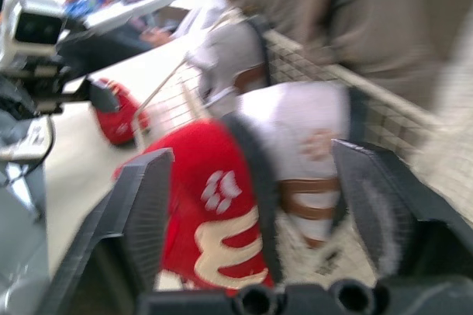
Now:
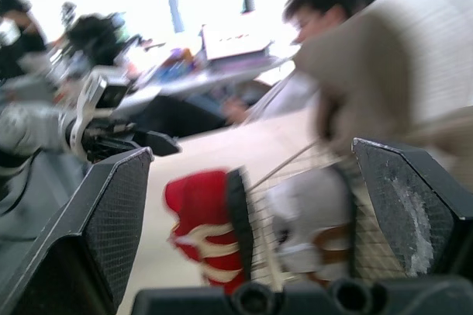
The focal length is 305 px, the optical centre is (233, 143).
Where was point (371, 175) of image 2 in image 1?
on the gripper
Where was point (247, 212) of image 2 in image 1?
moved
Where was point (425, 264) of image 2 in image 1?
on the gripper
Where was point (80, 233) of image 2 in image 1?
on the gripper
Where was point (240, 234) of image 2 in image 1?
moved
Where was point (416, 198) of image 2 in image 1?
on the gripper
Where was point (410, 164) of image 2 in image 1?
on the gripper
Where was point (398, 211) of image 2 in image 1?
on the gripper
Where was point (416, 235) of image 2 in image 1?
on the gripper
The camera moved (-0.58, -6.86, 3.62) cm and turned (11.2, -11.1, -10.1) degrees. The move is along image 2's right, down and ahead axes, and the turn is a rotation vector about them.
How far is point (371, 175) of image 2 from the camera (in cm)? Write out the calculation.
Same point in image 1: it moves with the camera, so can't triangulate
Estimated depth: about 9.2 cm
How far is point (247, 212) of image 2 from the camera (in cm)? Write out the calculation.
Same point in image 1: it moved, so can't triangulate
Estimated depth: about 21.9 cm
